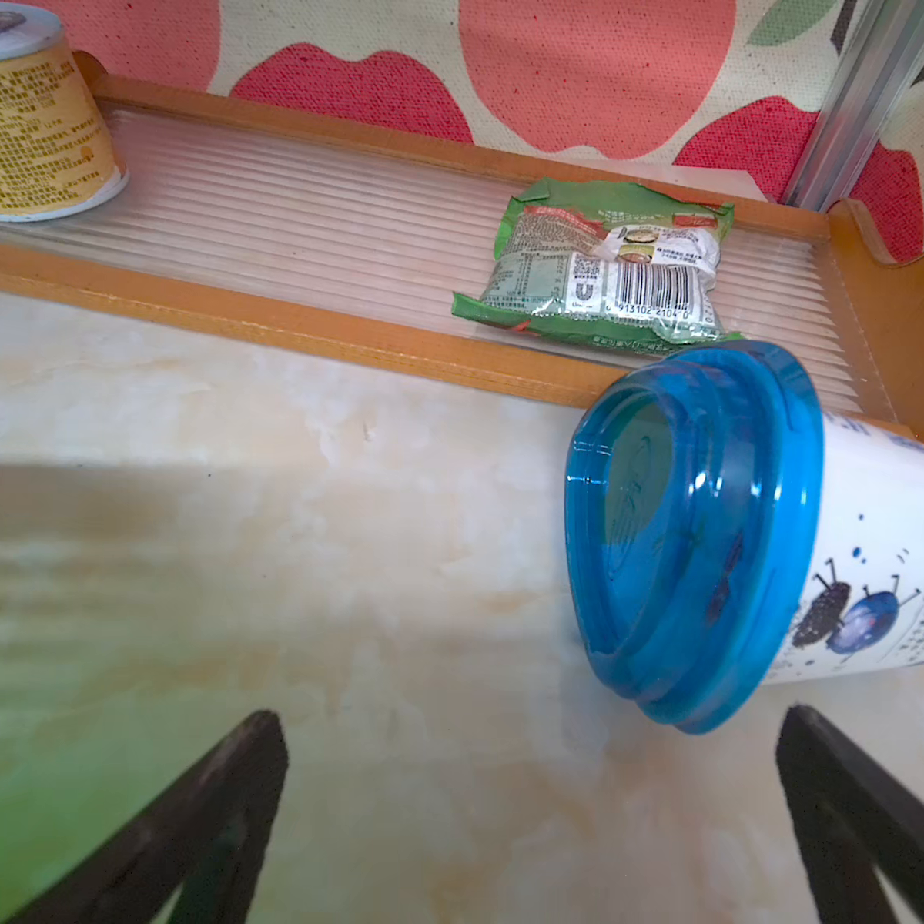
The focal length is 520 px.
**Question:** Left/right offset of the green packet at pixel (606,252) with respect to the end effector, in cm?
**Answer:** Just about 3.6 cm right.

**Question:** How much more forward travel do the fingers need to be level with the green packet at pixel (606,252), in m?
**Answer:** 0.193 m from the fingertips.

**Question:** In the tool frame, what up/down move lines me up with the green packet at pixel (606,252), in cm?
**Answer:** Shift 5.5 cm up.

